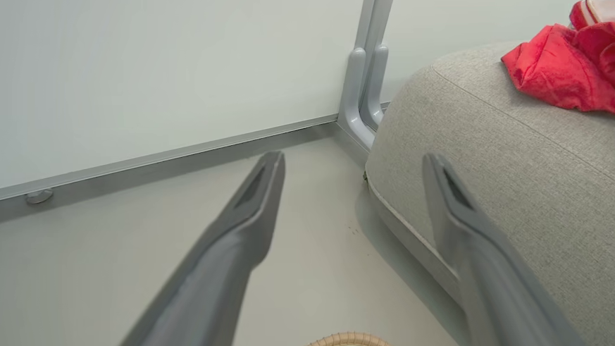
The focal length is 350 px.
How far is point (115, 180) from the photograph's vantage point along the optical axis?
65.5cm

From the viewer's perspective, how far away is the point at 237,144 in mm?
770

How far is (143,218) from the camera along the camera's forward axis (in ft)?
1.97

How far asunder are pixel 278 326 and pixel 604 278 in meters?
0.39

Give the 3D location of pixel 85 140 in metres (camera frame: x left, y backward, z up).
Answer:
(0.329, -0.538, 0.049)

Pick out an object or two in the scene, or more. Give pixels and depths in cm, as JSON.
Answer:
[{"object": "grey seat", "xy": [561, 197], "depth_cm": 32.1}, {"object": "clothing", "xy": [603, 53], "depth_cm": 32.3}, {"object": "grey post", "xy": [379, 42], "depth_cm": 71.8}]

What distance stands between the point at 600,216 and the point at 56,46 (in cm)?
63.9

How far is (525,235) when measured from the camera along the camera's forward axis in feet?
1.15

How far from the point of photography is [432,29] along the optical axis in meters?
0.78

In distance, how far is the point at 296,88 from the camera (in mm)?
682

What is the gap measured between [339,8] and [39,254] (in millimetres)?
619

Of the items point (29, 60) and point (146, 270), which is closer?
point (29, 60)

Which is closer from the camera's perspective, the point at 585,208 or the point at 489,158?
the point at 585,208

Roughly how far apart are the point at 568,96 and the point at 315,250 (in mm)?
426

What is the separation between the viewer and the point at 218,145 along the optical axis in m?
0.67

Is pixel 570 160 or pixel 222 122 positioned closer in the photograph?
pixel 570 160

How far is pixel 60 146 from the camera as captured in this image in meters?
0.52

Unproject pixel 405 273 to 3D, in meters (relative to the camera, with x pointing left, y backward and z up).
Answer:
(-0.166, -0.579, -0.169)
